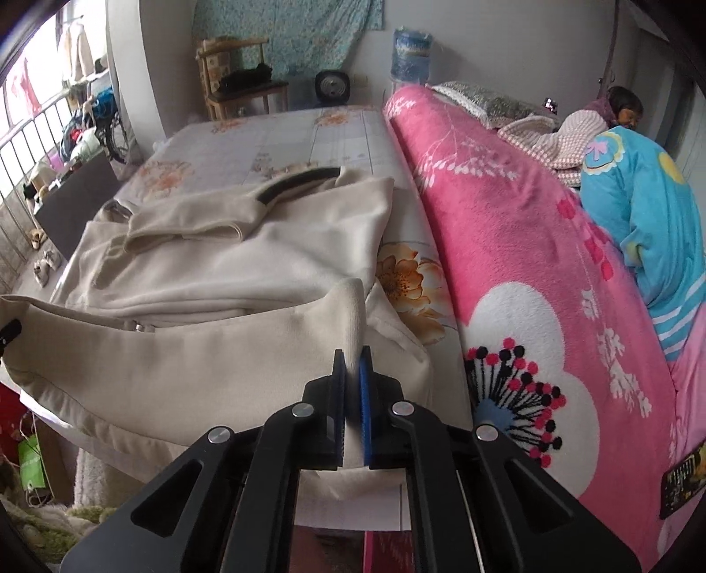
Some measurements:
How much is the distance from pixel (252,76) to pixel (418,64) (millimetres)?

~1035 mm

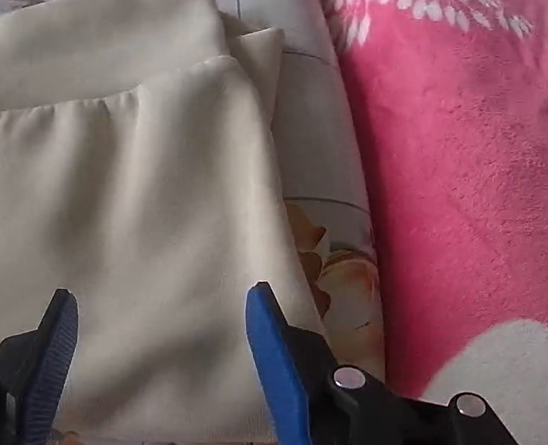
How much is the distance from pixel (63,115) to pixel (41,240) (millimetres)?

~64 mm

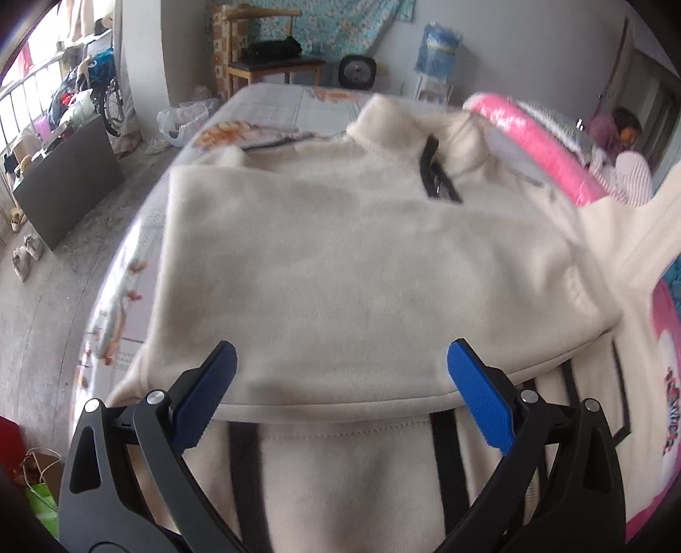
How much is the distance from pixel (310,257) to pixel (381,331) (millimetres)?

~63 mm

